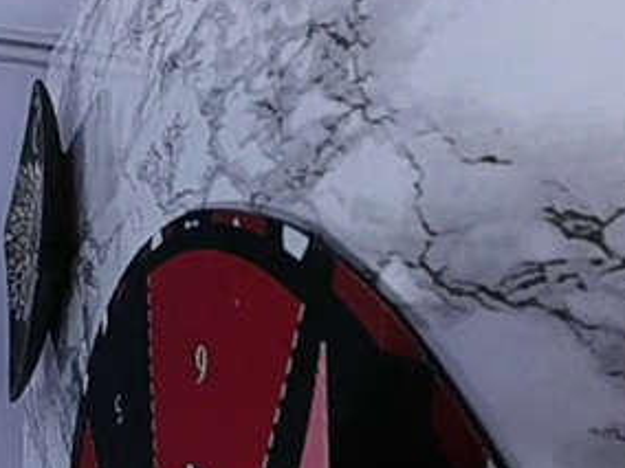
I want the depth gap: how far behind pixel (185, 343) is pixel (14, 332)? 33.3 cm
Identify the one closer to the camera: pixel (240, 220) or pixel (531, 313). pixel (531, 313)
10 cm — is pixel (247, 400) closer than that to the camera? no
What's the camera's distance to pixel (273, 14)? 23.3 cm
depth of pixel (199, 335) 25.7 cm
